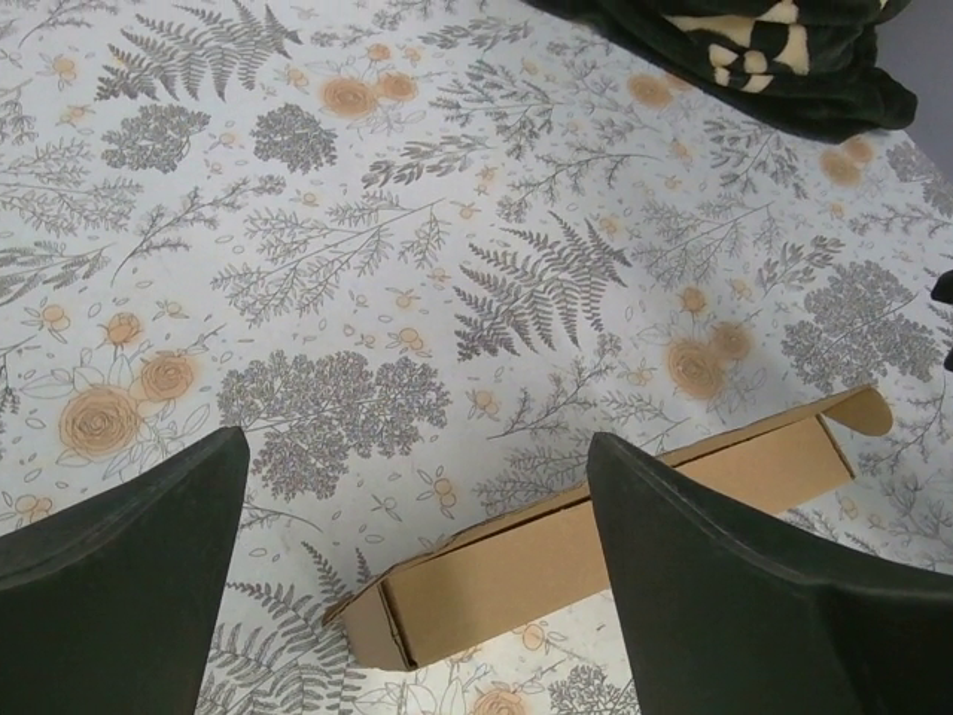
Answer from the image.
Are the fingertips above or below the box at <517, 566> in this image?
above

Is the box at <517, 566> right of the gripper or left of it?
right

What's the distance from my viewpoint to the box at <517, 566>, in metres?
around 0.22 m

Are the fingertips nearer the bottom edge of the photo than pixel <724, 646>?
no

